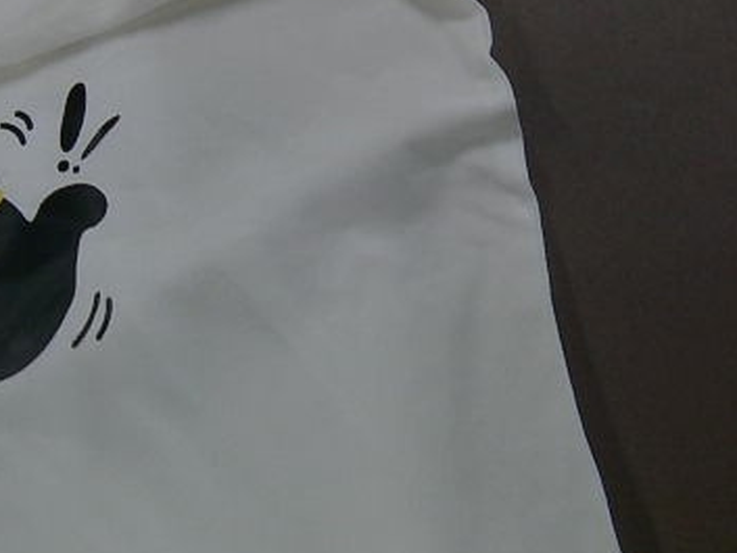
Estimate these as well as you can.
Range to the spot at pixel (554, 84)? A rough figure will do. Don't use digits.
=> Thirty-two centimetres
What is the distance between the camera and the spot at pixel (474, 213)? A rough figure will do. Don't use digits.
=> Thirty-two centimetres
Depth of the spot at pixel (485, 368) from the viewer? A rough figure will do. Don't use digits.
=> Thirty-one centimetres
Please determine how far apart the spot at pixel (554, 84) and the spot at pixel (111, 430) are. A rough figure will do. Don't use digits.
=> Nineteen centimetres
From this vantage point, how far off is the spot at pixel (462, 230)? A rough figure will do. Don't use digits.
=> Thirty-two centimetres
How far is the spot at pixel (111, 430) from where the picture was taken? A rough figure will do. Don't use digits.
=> Thirty-four centimetres
